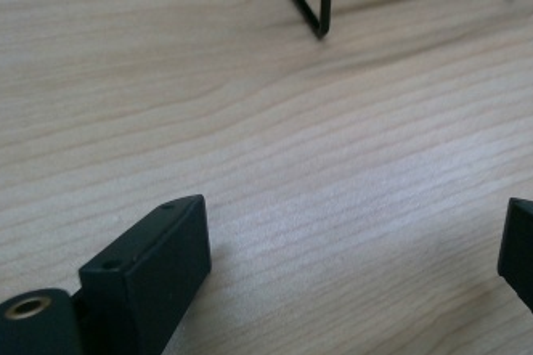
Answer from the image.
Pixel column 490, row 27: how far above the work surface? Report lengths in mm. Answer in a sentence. Pixel column 490, row 27 is 0 mm above the work surface.
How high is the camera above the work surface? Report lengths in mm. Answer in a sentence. The lens's height over the work surface is 101 mm.
